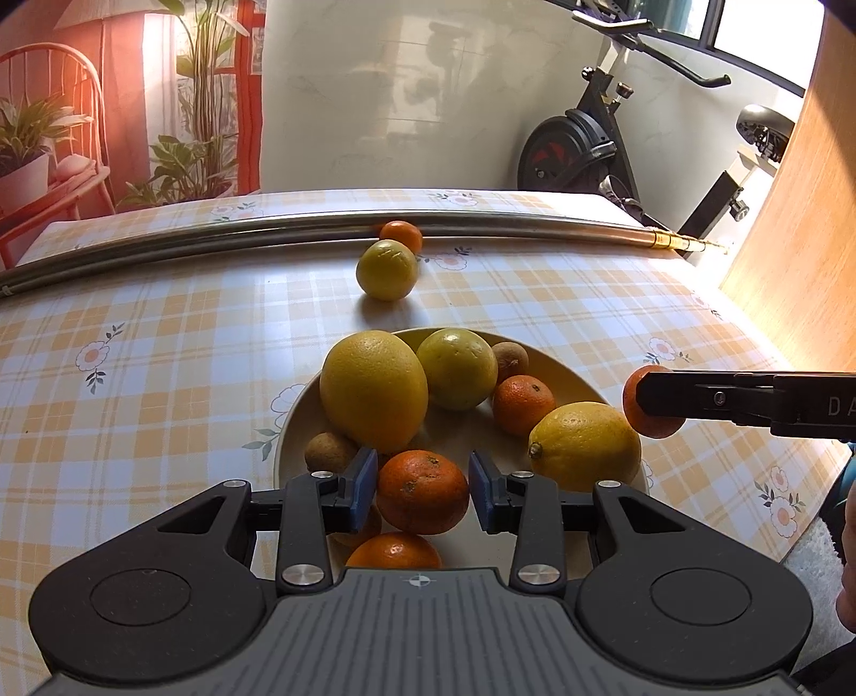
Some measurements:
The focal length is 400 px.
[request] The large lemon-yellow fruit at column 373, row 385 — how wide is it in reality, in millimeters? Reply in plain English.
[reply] For the large lemon-yellow fruit at column 373, row 385, the width is 54 mm.
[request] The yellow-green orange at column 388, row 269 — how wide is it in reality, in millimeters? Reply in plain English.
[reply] For the yellow-green orange at column 388, row 269, the width is 46 mm.
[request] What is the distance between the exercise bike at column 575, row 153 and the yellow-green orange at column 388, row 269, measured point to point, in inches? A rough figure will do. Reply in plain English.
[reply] The distance separating the exercise bike at column 575, row 153 and the yellow-green orange at column 388, row 269 is roughly 45 in.
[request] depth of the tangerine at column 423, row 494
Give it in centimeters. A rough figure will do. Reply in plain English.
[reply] The tangerine at column 423, row 494 sits 13 cm from the camera.
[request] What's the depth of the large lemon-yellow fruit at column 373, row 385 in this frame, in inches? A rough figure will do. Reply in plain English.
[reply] The large lemon-yellow fruit at column 373, row 385 lies at roughly 7 in from the camera.
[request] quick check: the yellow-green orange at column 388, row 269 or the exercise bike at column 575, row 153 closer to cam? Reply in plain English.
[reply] Measured from the camera, the closer of the yellow-green orange at column 388, row 269 and the exercise bike at column 575, row 153 is the yellow-green orange.
